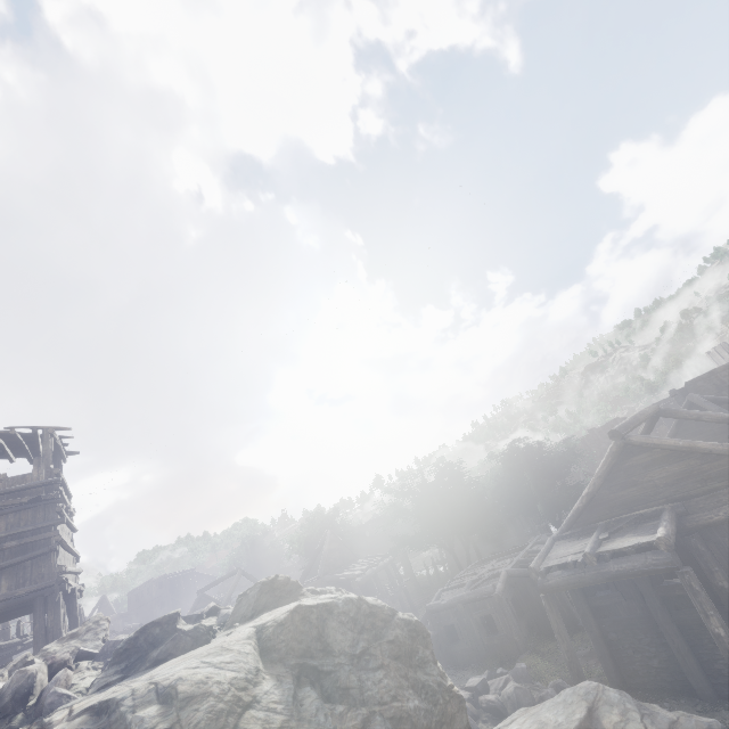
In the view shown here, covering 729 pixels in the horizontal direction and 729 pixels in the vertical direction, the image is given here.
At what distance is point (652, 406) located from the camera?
15.8 m

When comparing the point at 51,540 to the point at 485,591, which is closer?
the point at 51,540

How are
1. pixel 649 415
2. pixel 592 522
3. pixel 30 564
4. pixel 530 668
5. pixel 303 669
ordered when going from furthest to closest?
pixel 530 668, pixel 649 415, pixel 592 522, pixel 30 564, pixel 303 669

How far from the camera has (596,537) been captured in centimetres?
1281

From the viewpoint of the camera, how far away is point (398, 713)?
16.4 feet

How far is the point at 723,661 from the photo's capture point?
10875 millimetres

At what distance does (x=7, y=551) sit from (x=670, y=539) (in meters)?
20.3

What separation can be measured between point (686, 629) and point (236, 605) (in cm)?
1395

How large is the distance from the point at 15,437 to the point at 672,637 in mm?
23861

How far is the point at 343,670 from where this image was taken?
5.44 meters

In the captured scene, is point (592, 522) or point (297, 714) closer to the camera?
point (297, 714)

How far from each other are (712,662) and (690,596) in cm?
332

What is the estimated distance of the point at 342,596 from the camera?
6.40m

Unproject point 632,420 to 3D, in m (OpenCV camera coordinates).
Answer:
(10.26, 2.16, 13.94)

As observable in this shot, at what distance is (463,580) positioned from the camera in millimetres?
23734

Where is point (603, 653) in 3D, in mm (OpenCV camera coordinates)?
(8562, 10360, 13078)

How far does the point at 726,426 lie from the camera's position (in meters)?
21.1

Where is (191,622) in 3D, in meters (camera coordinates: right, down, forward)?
(-3.91, 5.84, 8.25)

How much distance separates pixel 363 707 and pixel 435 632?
1885cm

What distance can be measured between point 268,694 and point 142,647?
275 cm

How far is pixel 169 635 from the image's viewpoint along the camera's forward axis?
5.94 m

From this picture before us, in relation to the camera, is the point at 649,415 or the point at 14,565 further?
the point at 649,415

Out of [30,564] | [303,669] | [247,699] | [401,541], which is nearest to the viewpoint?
[247,699]
